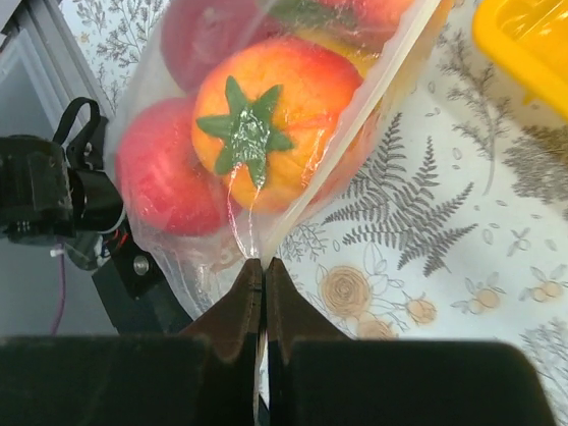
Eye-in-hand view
<question>How far does pixel (514, 291) lie from the point of view of this shot? A rough figure will do.</question>
<answer>10 inches</answer>
<question>How far is pixel (351, 222) from pixel (145, 40)? A rough figure will do.</question>
<answer>11 inches</answer>
<question>In three-dimensional space, how far apart are pixel (98, 124) and pixel (536, 355)? A rough figure will do.</question>
<answer>17 inches</answer>
<question>Is it pixel (145, 40) or pixel (351, 222) that's farther from the camera?</question>
<answer>pixel (145, 40)</answer>
<question>depth check: pixel (98, 124) vs pixel (186, 379), which is farther</question>
<answer>pixel (98, 124)</answer>
<question>How far does the camera sit from pixel (536, 355)? A rough figure will do.</question>
<answer>10 inches</answer>
